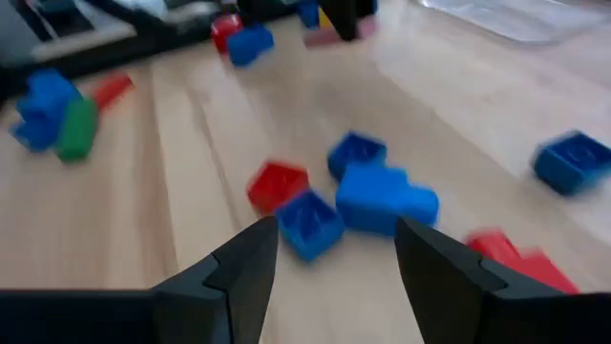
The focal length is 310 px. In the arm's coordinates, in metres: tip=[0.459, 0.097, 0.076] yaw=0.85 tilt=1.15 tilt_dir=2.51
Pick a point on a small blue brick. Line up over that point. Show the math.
Small blue brick: pixel (309, 223)
Where the gripper would land: (358, 312)
Error right in the image ≈ -0.022 m
Error up in the image ≈ 0.047 m
Image right, in the arm's axes = (cos(yaw), sin(yaw)) = (cos(0.85), sin(0.85)) = (0.660, 0.751)
Image up, in the arm's axes = (-sin(yaw), cos(yaw)) = (-0.751, 0.660)
Move = error right × image right + error up × image up = -0.022 × (0.660, 0.751) + 0.047 × (-0.751, 0.660) = (-0.050, 0.014) m
Goal = tip + move = (0.459, 0.097) + (-0.050, 0.014) = (0.409, 0.111) m
Length of the move = √((-0.050)² + 0.014²) = 0.052 m
Lined up before moving (within 0.02 m)? 0.052 ≥ 0.02, so no
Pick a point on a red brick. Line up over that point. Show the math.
Red brick: pixel (278, 184)
Where the gripper would land: (358, 312)
Error right in the image ≈ -0.044 m
Error up in the image ≈ 0.079 m
Image right, in the arm's axes = (cos(yaw), sin(yaw)) = (cos(0.85), sin(0.85)) = (0.660, 0.751)
Image up, in the arm's axes = (-sin(yaw), cos(yaw)) = (-0.751, 0.660)
Move = error right × image right + error up × image up = -0.044 × (0.660, 0.751) + 0.079 × (-0.751, 0.660) = (-0.088, 0.019) m
Goal = tip + move = (0.459, 0.097) + (-0.088, 0.019) = (0.371, 0.116) m
Length of the move = √((-0.088)² + 0.019²) = 0.090 m
Lined up before moving (within 0.02 m)? 0.090 ≥ 0.02, so no
